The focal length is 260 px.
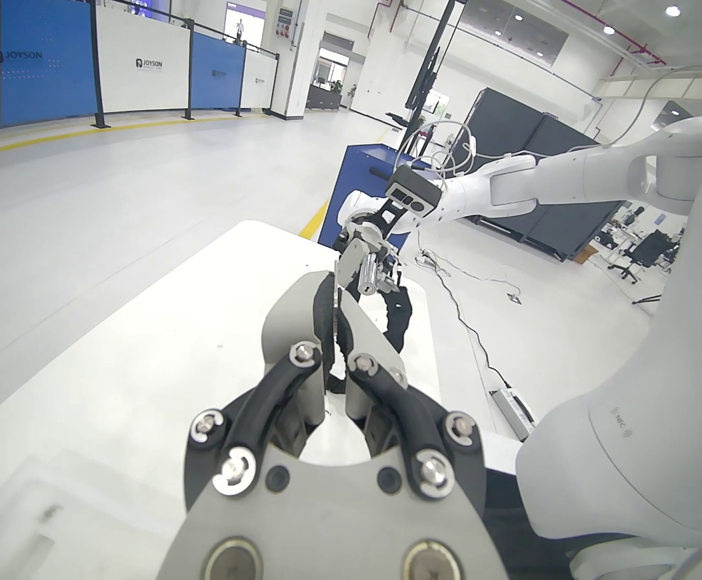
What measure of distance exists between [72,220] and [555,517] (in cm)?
226.1

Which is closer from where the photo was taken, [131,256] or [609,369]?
[131,256]

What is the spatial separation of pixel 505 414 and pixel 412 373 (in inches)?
46.52

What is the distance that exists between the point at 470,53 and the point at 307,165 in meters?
4.398

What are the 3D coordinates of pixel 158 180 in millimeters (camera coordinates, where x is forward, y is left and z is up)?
(2052, 1432, 915)

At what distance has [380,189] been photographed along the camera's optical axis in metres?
1.122

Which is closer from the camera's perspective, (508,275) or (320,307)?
(320,307)

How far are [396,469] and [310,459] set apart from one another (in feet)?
1.121

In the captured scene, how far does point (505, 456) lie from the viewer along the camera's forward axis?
73.6cm

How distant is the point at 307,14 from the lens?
4058mm

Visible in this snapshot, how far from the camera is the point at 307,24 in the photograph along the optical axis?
4.195 m

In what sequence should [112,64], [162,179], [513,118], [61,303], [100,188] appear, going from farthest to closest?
[513,118]
[112,64]
[162,179]
[100,188]
[61,303]

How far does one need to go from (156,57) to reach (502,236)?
5186mm

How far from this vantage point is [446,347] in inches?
65.42

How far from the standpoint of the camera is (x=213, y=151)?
9.492 ft

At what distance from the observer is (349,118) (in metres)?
5.955

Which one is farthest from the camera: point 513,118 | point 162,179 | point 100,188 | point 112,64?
point 513,118

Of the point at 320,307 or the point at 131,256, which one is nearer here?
the point at 320,307

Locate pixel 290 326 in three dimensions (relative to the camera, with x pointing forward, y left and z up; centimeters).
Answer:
(9.7, 1.7, -1.2)

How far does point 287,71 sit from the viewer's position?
4.665 m

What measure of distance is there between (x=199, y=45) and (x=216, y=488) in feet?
16.100

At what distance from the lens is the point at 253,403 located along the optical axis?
0.247ft

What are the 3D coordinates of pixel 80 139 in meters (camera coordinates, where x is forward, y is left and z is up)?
(2.183, 2.324, 1.412)
